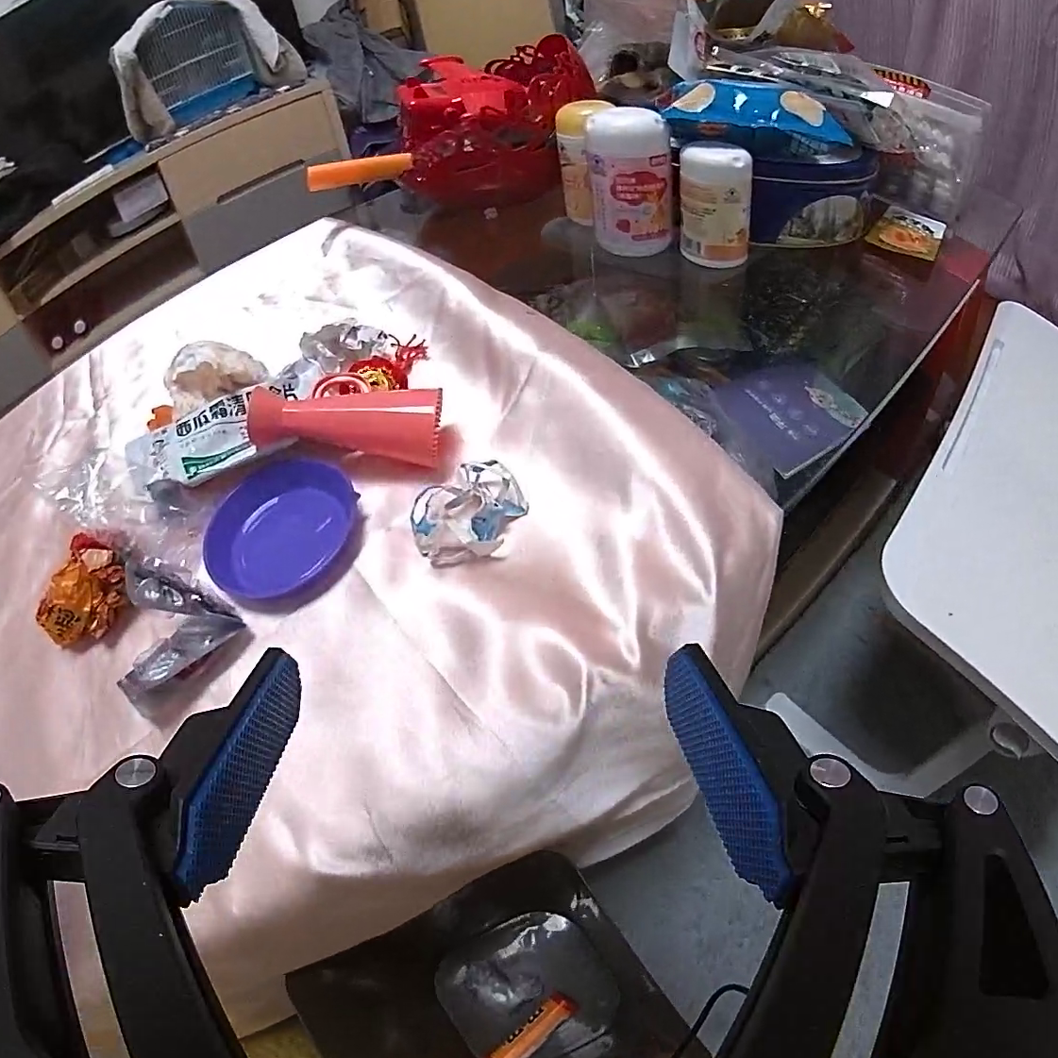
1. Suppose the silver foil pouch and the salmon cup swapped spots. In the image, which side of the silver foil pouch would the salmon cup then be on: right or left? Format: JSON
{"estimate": "left"}
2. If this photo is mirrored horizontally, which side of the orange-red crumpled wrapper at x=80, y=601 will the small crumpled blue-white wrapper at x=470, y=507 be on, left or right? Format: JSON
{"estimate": "left"}
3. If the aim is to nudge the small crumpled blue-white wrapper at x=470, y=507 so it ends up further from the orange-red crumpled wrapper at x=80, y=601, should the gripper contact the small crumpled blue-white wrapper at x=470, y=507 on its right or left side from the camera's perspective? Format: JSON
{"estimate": "left"}
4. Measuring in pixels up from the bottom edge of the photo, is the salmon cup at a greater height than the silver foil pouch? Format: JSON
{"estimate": "yes"}
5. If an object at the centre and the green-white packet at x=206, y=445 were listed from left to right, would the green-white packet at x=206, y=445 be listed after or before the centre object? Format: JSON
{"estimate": "before"}
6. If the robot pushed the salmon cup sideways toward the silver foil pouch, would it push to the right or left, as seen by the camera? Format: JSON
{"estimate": "left"}
